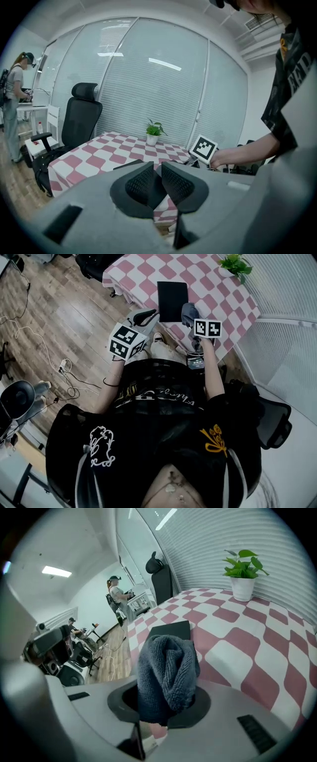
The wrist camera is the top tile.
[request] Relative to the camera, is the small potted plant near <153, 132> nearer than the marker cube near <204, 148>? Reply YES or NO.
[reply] NO
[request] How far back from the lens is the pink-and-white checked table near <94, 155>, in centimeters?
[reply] About 30.0 centimeters
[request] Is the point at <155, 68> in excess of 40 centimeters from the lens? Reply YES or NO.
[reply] YES
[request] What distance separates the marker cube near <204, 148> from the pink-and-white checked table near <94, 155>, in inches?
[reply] About 19.1 inches
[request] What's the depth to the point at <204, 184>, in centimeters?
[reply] About 4.4 centimeters
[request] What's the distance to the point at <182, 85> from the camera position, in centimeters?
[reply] About 72.4 centimeters
